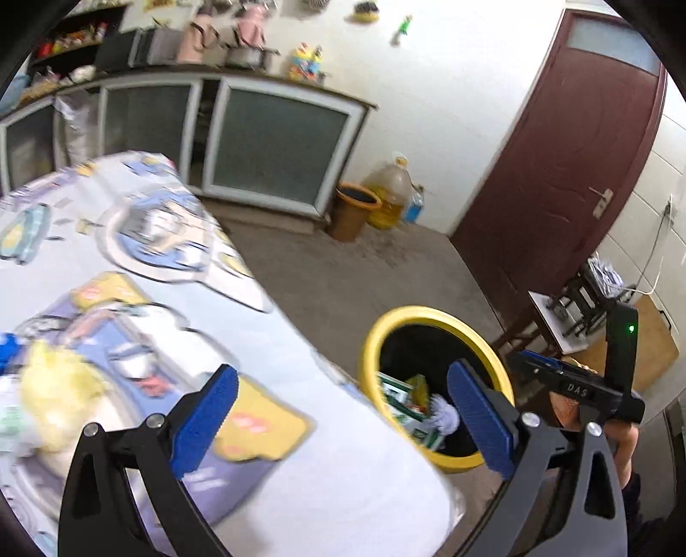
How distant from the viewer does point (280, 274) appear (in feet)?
3.583

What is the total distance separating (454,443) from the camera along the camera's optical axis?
38.1 cm

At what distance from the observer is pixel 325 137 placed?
1003mm

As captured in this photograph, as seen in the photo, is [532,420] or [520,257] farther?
[520,257]

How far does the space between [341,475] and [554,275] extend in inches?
61.06

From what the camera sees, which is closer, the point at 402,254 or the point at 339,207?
the point at 339,207

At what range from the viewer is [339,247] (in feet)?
4.573

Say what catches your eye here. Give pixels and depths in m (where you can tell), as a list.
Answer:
- white wad [444, 416]: 0.372 m
- dark red door [558, 180]
- yellow crumpled wad [55, 399]
- cartoon-print tablecloth [266, 351]: 0.225 m
- bin [433, 317]: 0.432 m

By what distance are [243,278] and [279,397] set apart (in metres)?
0.150

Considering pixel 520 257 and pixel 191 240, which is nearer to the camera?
pixel 191 240

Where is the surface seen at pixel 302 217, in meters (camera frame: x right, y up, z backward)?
(-0.208, 0.377, -1.297)

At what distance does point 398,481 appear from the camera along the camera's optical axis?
175mm

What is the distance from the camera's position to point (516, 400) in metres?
1.033

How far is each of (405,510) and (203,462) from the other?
160 millimetres

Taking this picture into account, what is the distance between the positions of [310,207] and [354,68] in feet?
3.132

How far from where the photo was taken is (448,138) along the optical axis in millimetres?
1528

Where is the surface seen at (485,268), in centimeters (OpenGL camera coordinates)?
(101.6, 16.4, -167.4)

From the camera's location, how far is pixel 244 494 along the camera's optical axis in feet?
0.428
